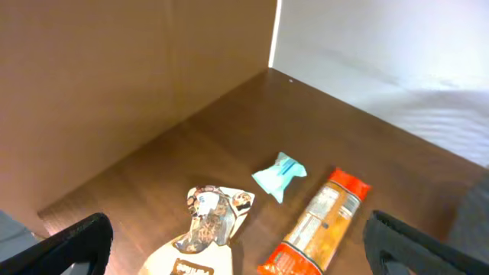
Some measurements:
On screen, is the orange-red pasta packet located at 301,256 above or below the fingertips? The orange-red pasta packet located at 301,256 appears below the fingertips in the photo.
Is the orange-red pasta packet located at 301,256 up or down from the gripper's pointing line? It's down in the gripper's frame.
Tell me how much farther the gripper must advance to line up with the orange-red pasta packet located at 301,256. Roughly 22.4 centimeters.
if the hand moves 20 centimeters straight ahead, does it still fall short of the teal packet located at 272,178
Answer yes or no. Yes.
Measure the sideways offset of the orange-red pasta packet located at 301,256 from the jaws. Approximately 9.8 centimeters to the right.
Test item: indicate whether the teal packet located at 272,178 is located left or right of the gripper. Right, judging by the image.
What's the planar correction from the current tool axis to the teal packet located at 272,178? Move 5.7 centimeters to the right and 23.8 centimeters down.
